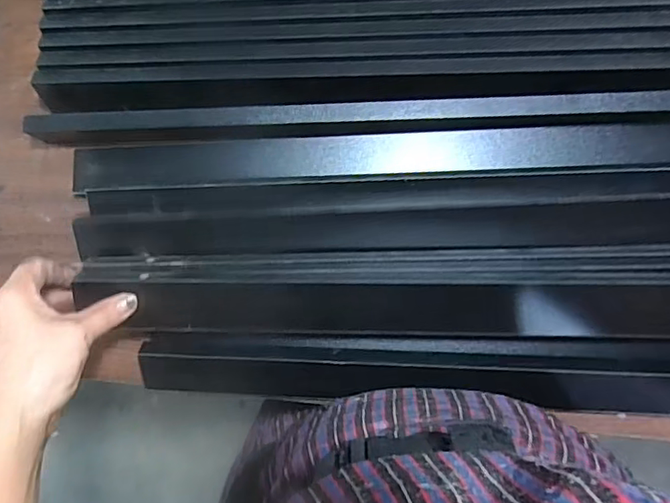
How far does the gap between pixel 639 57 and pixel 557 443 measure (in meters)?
0.293

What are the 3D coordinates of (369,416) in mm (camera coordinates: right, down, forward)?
(22, 111, 374)

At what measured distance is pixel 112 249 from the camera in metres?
0.437

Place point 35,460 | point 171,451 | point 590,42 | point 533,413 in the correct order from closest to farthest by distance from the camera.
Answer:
1. point 35,460
2. point 533,413
3. point 590,42
4. point 171,451

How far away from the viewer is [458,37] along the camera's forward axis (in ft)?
1.404

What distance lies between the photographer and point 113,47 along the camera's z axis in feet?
1.403

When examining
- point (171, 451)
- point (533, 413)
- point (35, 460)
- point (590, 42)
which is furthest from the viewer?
point (171, 451)

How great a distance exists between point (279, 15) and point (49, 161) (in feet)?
0.822

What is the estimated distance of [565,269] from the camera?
15.92 inches

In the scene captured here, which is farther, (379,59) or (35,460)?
(379,59)

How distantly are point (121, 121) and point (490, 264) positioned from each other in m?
0.324

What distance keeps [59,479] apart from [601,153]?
153.9 centimetres

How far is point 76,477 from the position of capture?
1430mm

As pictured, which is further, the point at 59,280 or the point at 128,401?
the point at 128,401

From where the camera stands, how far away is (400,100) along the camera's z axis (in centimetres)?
42.7

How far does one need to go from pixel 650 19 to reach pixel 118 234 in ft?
1.501

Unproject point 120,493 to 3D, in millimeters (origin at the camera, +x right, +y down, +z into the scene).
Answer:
(-581, 647, 1423)

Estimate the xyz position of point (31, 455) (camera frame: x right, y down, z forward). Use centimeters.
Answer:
(-18.9, 12.6, 32.1)

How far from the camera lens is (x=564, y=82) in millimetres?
435

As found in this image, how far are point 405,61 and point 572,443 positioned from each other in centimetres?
29.9

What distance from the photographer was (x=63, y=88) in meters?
0.431

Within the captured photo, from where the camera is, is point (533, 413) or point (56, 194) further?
point (56, 194)

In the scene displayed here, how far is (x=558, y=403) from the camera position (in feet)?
1.408
